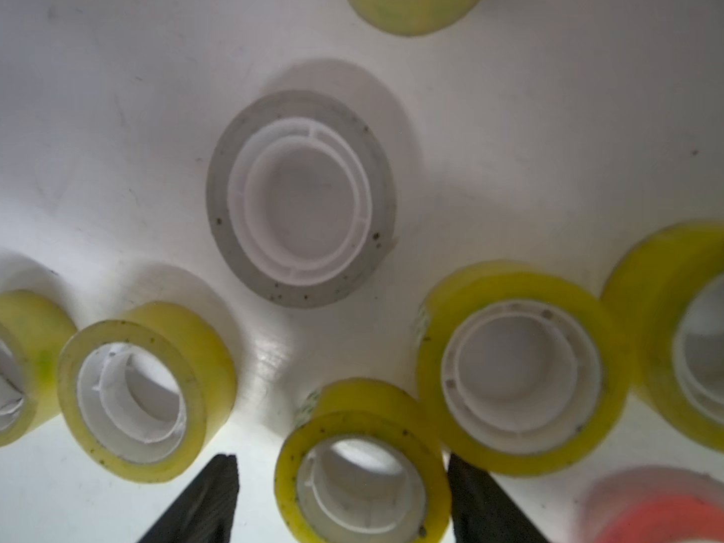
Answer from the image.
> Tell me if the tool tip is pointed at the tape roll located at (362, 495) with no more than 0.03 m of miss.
yes
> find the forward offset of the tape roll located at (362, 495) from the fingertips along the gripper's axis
0.5 cm
